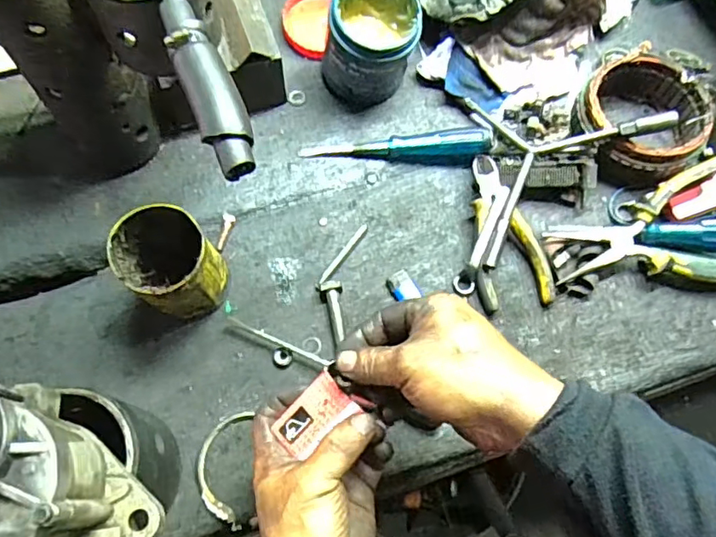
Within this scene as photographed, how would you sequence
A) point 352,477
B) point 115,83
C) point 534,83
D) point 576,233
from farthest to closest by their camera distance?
point 534,83
point 576,233
point 115,83
point 352,477

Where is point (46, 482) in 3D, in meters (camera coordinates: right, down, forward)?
(-0.171, 0.117, 0.312)

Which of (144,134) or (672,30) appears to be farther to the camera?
(672,30)

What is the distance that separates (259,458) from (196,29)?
28.7 cm

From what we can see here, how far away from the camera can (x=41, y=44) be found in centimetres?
42.8

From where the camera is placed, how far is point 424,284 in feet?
1.819

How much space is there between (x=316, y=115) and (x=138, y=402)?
33.8 cm

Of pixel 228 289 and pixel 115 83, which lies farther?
pixel 228 289

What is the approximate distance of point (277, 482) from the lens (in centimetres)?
36.4

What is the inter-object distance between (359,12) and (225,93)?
0.291 m

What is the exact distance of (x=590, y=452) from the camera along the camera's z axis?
0.291 m

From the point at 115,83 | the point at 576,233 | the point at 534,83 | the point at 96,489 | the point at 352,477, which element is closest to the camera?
the point at 96,489

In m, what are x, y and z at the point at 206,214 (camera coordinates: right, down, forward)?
(-0.151, -0.054, 0.564)

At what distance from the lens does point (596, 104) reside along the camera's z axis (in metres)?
0.548

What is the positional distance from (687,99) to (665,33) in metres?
0.124

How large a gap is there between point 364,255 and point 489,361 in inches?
9.85

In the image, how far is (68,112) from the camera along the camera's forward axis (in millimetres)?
493

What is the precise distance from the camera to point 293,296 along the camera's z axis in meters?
0.549

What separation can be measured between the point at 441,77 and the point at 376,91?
0.241 ft

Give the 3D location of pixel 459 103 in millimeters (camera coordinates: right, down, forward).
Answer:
(110, -180, 613)

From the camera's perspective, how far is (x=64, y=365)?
0.516 meters

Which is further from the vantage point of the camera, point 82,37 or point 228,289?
point 228,289

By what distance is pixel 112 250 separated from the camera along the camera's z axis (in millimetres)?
446
